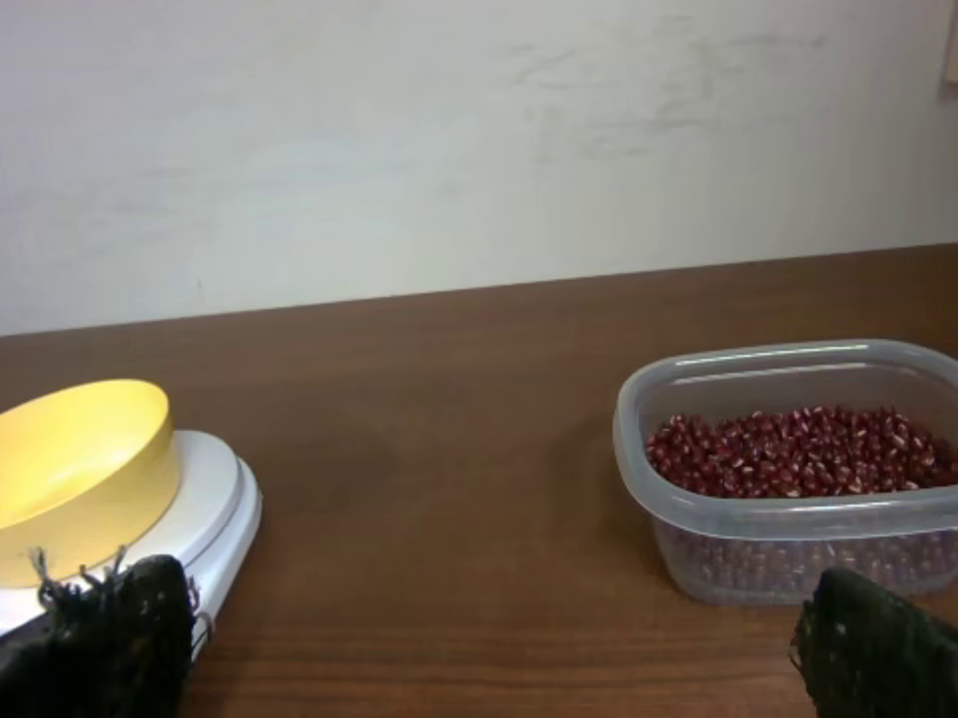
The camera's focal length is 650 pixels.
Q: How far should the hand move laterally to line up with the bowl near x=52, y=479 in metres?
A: 0.250 m to the left
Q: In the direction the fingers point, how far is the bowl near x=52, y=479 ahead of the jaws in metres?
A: 0.219 m
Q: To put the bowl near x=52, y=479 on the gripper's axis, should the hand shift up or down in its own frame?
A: down
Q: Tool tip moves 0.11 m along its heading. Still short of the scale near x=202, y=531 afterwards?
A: yes
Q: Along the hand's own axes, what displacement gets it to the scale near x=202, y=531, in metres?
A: 0.151 m to the left, 0.139 m down, 0.181 m forward
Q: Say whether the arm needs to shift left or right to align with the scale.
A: left
